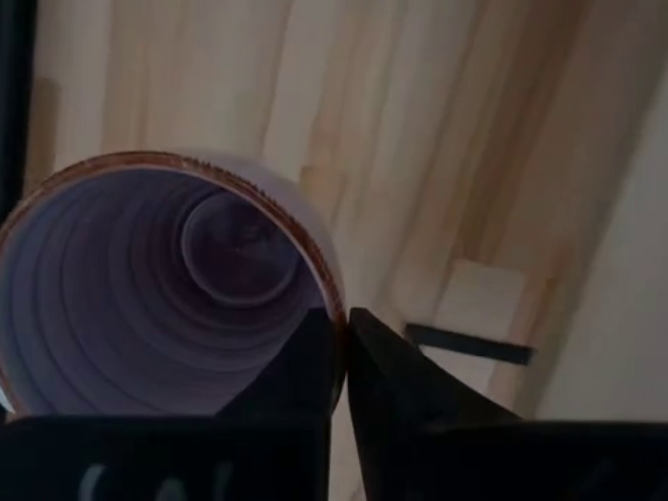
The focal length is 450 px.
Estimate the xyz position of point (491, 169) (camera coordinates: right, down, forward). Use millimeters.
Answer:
(83, -43, 244)

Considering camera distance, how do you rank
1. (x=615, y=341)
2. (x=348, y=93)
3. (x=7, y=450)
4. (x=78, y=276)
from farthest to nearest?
1. (x=615, y=341)
2. (x=348, y=93)
3. (x=78, y=276)
4. (x=7, y=450)

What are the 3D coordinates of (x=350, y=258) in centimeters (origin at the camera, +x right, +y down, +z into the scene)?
(0.8, 0.4, 25.3)

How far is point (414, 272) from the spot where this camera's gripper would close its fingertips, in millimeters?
152

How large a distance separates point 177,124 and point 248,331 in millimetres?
135

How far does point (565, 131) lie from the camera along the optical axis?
24.0 cm

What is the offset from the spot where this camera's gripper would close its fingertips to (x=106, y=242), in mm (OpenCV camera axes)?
(-71, -22, 21)

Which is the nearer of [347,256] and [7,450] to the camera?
[7,450]

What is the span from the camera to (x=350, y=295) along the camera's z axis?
0.848 feet

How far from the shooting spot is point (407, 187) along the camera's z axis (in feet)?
0.805

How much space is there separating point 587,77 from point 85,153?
26.6 centimetres

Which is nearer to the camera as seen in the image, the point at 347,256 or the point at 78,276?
the point at 78,276

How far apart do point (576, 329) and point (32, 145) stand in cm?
32.2

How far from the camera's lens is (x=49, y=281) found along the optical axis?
118 millimetres

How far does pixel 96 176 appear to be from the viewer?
10.2 cm

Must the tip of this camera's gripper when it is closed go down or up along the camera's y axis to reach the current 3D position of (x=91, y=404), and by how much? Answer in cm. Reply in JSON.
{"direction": "down", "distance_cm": 2.3}

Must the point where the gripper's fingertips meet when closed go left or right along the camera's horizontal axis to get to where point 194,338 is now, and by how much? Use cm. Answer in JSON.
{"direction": "left", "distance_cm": 5.1}

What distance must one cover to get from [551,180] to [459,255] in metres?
0.061

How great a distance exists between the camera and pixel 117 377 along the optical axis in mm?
131

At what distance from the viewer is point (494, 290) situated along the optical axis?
25.8 cm

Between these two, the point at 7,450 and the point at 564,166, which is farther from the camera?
the point at 564,166

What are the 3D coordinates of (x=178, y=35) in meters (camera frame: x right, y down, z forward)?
(-0.080, -0.111, 0.227)

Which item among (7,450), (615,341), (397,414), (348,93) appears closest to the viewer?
(7,450)

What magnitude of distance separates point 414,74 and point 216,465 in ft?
0.757

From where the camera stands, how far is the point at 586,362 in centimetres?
26.8

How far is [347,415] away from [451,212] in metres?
0.136

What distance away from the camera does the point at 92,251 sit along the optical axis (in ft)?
0.418
